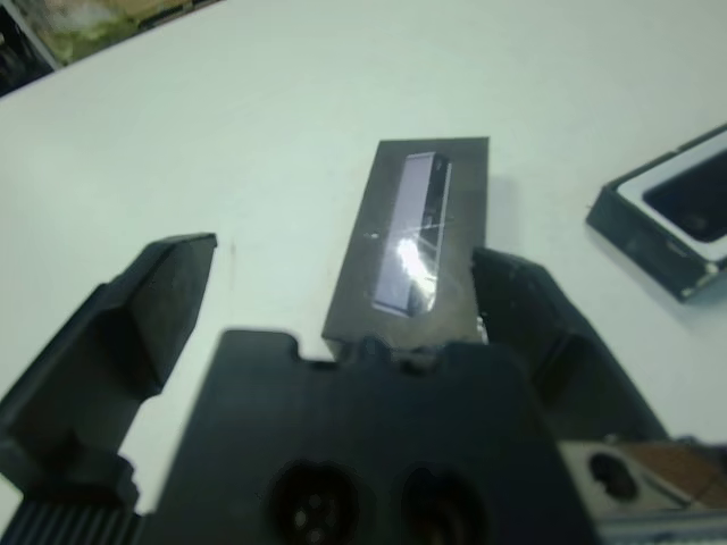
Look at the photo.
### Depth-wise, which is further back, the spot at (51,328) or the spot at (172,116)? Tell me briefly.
The spot at (172,116), I'd say.

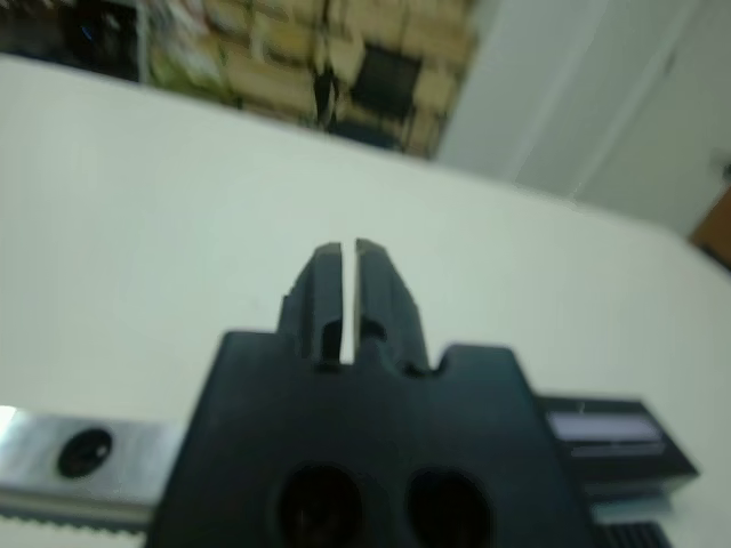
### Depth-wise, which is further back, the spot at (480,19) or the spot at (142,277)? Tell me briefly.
The spot at (480,19), I'd say.

